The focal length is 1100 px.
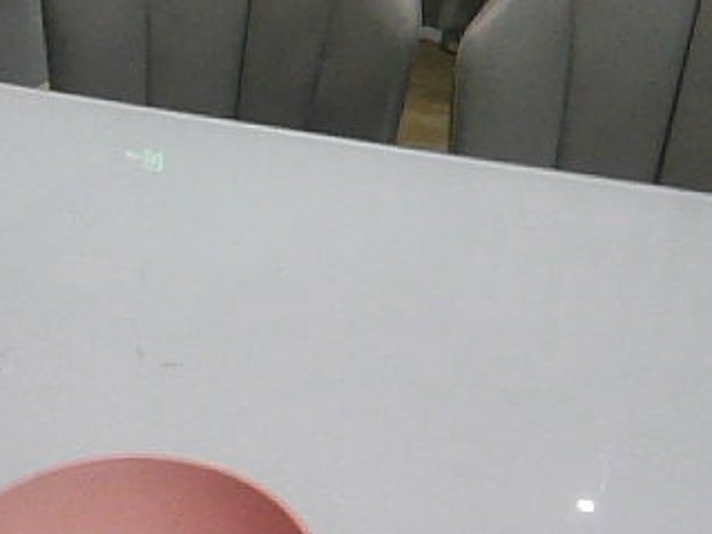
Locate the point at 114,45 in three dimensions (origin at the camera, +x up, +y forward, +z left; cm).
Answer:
(28.6, 143.2, 31.3)

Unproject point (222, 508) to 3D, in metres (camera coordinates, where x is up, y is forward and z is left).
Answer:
(-0.093, 0.419, 0.052)

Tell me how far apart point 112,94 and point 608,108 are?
62.4 centimetres

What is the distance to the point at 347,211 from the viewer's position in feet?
2.628

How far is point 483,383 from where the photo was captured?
60.6 cm

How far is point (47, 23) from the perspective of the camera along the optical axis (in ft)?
4.602

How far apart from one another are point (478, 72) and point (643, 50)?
203mm

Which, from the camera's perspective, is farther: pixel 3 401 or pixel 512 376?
pixel 512 376

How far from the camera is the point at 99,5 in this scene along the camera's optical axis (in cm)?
140.8

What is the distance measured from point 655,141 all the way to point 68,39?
28.79 inches

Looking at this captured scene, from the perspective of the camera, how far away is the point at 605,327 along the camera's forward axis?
2.213 feet

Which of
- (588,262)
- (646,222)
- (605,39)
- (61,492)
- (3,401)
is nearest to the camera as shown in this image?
(61,492)

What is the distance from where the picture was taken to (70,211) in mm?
761

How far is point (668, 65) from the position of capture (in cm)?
132.1

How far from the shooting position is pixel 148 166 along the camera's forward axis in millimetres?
849

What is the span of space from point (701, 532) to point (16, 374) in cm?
34.6

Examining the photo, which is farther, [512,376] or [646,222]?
[646,222]

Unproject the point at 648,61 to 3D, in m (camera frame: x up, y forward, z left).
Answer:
(0.233, 1.319, -0.332)

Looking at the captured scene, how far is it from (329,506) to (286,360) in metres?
0.128

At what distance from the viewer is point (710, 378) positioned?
63.1 centimetres

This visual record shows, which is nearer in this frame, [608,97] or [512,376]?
[512,376]

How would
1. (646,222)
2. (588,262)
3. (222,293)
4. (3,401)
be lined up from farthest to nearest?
(646,222) → (588,262) → (222,293) → (3,401)

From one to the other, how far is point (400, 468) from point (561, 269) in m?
0.262
